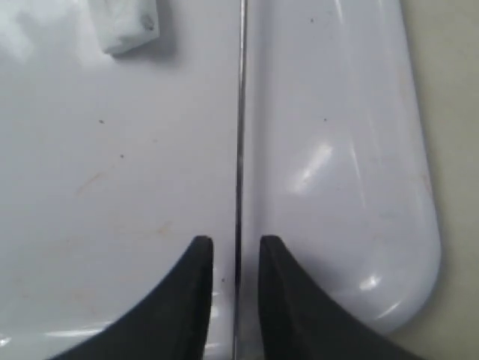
In the camera picture, the jaws need to travel toward the thin straight silvery metal skewer by going down.
